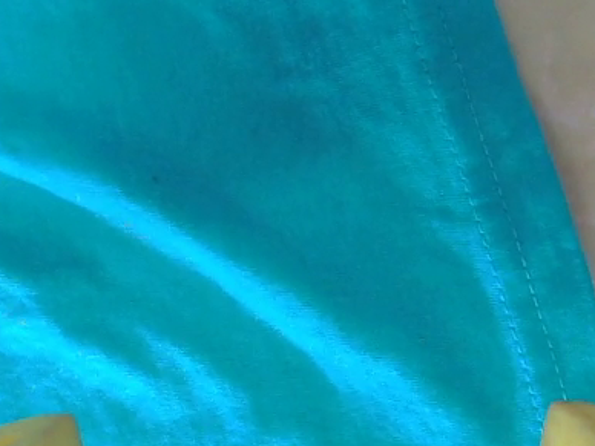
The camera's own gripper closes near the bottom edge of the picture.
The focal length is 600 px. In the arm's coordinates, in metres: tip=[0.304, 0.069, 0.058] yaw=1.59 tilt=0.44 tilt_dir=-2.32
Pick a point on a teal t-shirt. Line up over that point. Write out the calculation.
Teal t-shirt: pixel (178, 164)
Going straight down, the gripper lands at: (372, 340)
Offset right in the image ≈ -0.045 m
Offset up in the image ≈ 0.040 m
Image right, in the arm's axes = (cos(yaw), sin(yaw)) = (cos(1.59), sin(1.59)) = (-0.019, 1.000)
Image up, in the arm's axes = (-sin(yaw), cos(yaw)) = (-1.000, -0.019)
Move = offset right · image right + offset up · image up = -0.045 · (-0.019, 1.000) + 0.040 · (-1.000, -0.019) = (-0.039, -0.046) m
Target = tip + move = (0.304, 0.069) + (-0.039, -0.046) = (0.265, 0.023) m
Distance to move = √((-0.039)² + (-0.046)²) = 0.060 m
Lined up already (within 0.02 m)? 0.060 ≥ 0.02, so no
